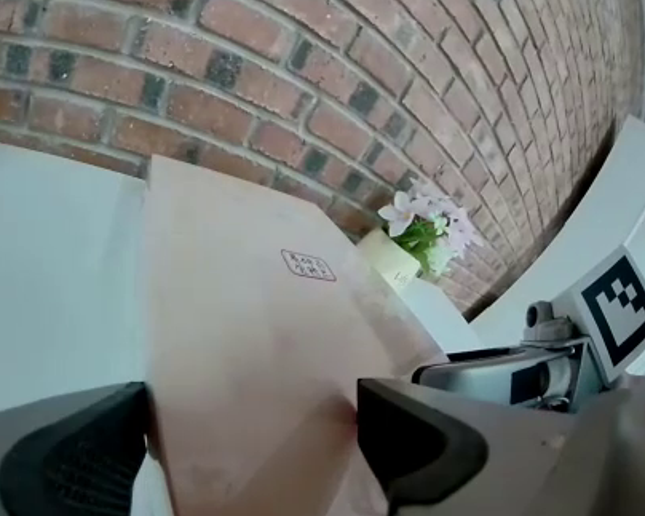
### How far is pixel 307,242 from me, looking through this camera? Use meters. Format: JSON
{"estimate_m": 0.224}

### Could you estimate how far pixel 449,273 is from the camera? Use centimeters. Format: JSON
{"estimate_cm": 80.3}

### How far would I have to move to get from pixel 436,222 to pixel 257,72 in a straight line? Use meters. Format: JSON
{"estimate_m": 0.312}

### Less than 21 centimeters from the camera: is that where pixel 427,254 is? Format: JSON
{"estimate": false}

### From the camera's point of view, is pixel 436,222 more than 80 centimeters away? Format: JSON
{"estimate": false}

